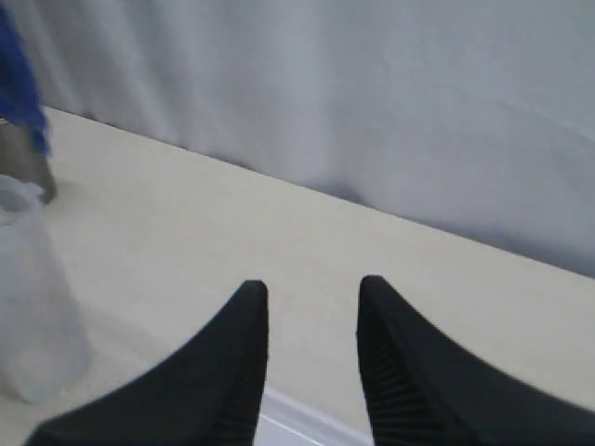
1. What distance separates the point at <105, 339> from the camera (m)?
0.444m
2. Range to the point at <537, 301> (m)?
0.503m
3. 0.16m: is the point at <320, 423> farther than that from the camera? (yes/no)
Yes
